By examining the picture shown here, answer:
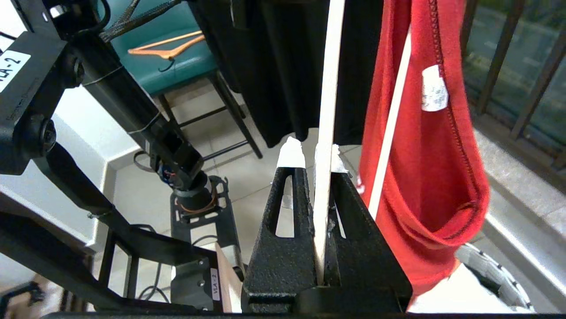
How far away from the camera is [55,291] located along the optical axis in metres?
1.176

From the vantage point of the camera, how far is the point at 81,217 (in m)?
1.331

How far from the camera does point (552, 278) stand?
78.9 centimetres

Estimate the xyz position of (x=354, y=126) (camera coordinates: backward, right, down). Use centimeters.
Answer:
(-68.3, 16.9, -8.0)

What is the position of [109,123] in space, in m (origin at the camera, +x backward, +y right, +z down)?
(-1.647, -1.011, -0.216)

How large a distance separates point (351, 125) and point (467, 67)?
0.535m

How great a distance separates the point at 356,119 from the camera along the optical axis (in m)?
0.662

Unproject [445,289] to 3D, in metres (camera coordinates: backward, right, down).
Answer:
(-0.577, 0.329, 0.263)

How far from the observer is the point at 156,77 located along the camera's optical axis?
1042 millimetres

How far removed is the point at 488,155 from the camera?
82.8cm

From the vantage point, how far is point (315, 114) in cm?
70.8

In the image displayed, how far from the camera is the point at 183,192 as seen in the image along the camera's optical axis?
0.672 metres

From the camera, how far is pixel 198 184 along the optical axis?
678mm

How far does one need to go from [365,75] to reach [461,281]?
0.463 meters
